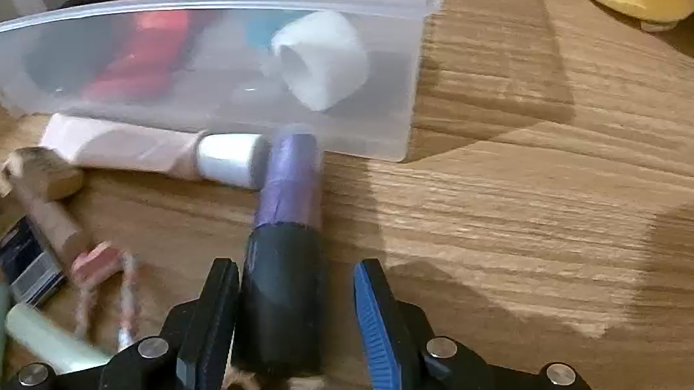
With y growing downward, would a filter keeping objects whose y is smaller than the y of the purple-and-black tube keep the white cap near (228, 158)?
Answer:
yes
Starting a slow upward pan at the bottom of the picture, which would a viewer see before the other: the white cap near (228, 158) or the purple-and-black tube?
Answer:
the purple-and-black tube
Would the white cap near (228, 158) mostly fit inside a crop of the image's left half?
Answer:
yes
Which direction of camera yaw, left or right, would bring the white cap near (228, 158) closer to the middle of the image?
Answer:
left
